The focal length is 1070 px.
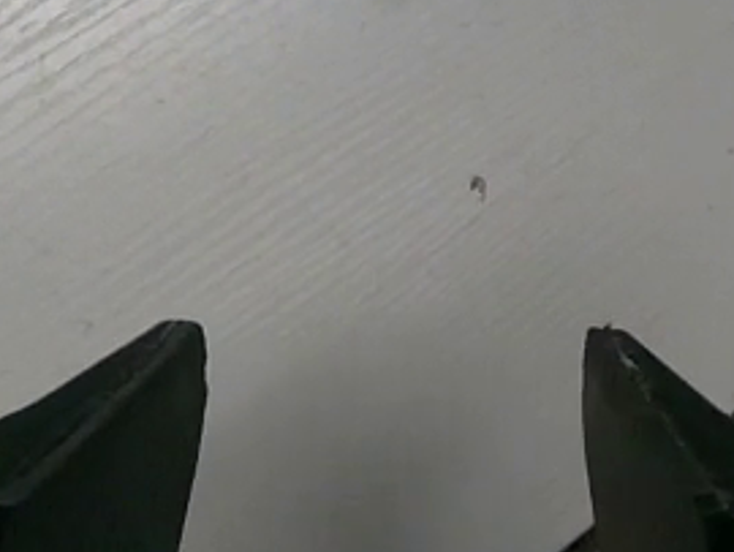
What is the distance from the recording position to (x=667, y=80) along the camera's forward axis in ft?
0.975

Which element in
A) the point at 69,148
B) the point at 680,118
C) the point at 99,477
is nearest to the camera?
the point at 99,477

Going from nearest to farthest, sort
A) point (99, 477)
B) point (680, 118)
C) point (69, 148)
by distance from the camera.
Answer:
point (99, 477) → point (69, 148) → point (680, 118)

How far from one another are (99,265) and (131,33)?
60 millimetres

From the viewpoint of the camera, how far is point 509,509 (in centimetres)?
30.6

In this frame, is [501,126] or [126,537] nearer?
[126,537]

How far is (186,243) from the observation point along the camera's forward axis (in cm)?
28.4

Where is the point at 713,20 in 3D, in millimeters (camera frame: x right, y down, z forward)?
(99, -73, 297)

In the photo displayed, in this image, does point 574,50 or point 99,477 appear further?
point 574,50

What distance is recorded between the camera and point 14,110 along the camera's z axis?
0.275 metres

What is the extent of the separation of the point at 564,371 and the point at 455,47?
9.6 centimetres

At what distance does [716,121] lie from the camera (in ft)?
0.986

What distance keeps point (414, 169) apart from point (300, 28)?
1.91 inches

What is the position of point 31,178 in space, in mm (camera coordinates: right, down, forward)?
(-86, -25, 277)

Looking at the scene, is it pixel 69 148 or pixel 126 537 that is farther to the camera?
pixel 69 148

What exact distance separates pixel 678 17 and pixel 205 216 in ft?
0.470

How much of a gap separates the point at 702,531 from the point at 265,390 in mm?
214

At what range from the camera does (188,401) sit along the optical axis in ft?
0.490

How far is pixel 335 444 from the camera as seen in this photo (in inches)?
11.67

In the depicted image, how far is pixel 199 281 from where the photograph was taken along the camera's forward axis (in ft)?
0.939

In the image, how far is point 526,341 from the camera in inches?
11.84

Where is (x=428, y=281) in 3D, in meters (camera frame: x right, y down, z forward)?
(0.017, 0.001, 0.295)

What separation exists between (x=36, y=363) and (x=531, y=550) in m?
0.147
